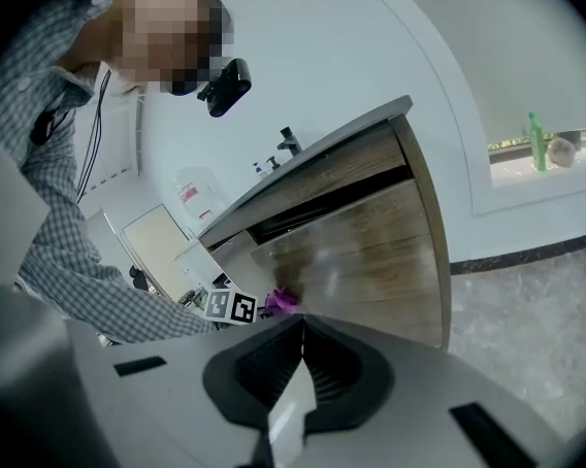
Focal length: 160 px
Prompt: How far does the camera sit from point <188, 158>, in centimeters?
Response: approx. 122.5cm

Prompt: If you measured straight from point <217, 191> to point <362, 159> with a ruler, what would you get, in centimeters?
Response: approx. 131.9cm

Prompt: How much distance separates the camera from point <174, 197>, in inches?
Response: approx. 75.0in

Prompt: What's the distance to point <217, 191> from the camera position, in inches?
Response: approx. 48.7in

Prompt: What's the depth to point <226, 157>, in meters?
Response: approx. 0.964m

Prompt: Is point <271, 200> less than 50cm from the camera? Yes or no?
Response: yes

